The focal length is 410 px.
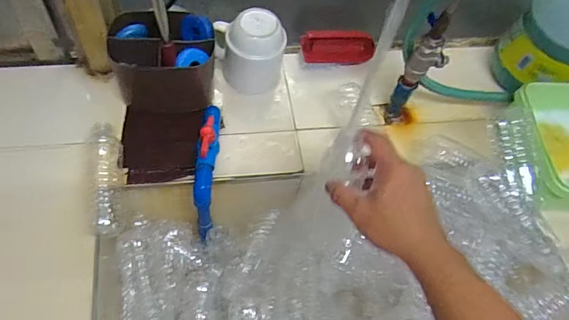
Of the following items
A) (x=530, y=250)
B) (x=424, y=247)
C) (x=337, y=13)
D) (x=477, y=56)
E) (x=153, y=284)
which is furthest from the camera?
(x=477, y=56)

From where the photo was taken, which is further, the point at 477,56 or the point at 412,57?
the point at 477,56

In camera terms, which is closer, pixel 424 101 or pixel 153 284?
pixel 153 284

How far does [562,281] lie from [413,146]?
27.3 cm

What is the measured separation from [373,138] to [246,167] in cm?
24.5

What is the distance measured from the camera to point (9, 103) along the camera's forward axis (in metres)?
0.66

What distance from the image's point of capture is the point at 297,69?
78.5 centimetres

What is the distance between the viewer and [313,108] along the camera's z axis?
0.80 metres

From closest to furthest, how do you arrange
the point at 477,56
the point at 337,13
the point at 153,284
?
the point at 153,284
the point at 337,13
the point at 477,56

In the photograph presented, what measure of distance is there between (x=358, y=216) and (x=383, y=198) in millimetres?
29

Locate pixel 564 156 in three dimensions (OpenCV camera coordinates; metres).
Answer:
(0.457, -0.003, 0.750)

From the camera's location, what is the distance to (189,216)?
2.184 feet

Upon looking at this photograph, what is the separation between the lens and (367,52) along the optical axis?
772 millimetres

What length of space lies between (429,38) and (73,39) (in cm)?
53.6

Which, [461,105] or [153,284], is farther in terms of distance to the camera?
[461,105]

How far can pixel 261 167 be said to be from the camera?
0.65 metres

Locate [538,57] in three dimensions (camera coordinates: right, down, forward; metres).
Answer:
(0.405, -0.162, 0.744)

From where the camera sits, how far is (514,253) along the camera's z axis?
636 millimetres

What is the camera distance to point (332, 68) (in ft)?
2.58

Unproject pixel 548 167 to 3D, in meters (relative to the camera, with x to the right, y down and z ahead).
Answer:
(0.368, 0.013, 0.639)

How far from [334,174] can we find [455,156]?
0.870 feet

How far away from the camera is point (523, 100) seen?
28.02 inches

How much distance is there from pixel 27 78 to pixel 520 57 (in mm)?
834
